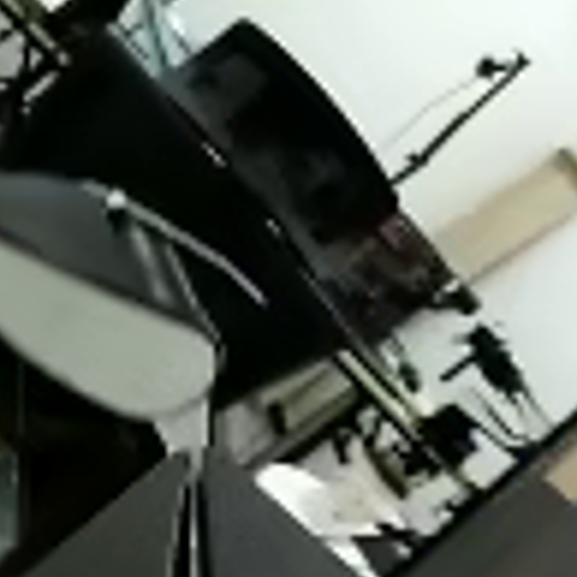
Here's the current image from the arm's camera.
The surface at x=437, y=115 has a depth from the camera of 180 inches.
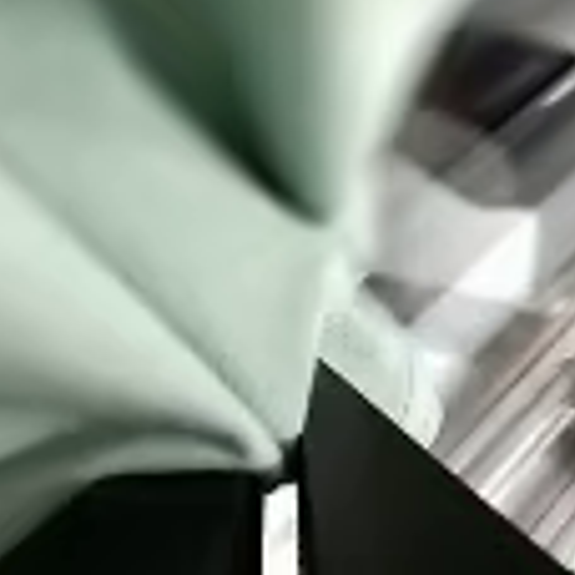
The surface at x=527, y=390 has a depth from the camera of 19 inches.
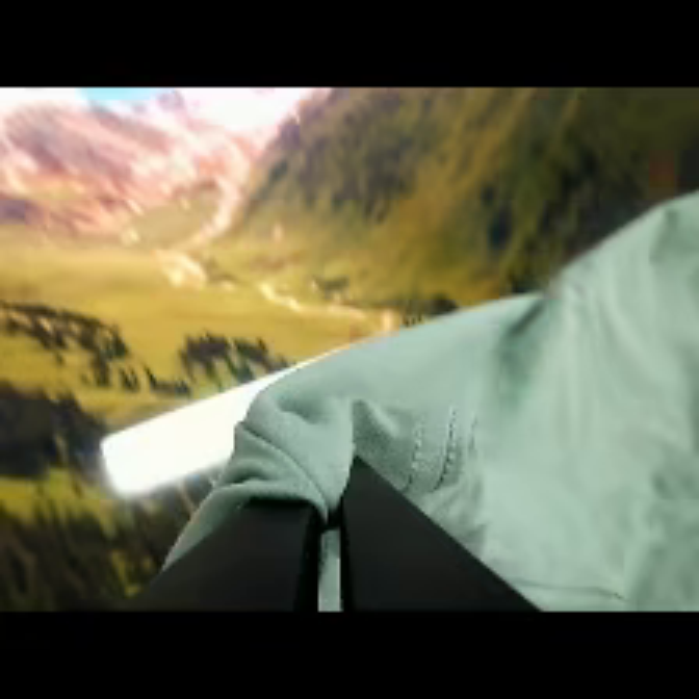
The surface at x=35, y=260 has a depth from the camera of 24 inches.
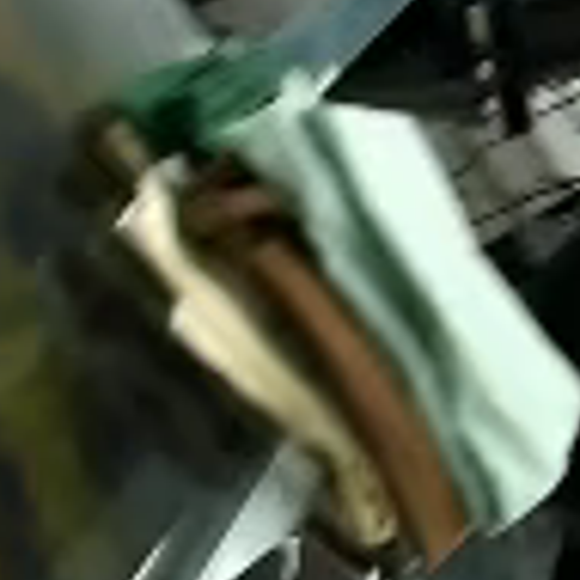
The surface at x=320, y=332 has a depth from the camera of 37 inches.
